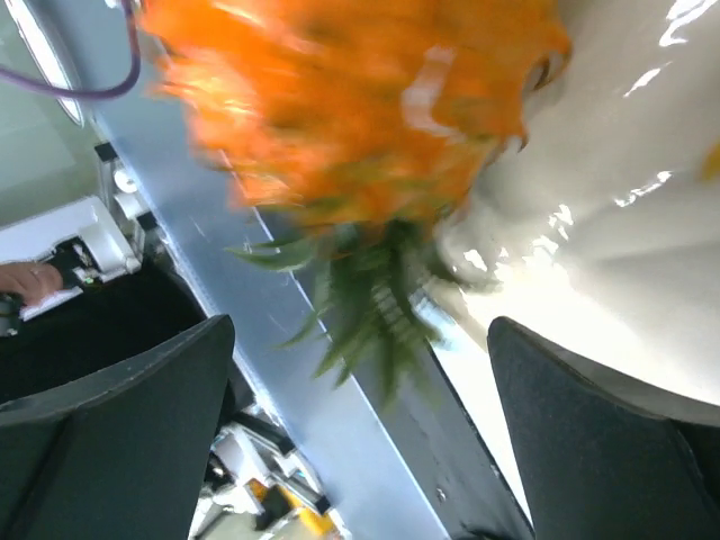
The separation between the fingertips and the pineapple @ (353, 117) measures 2.8 in.
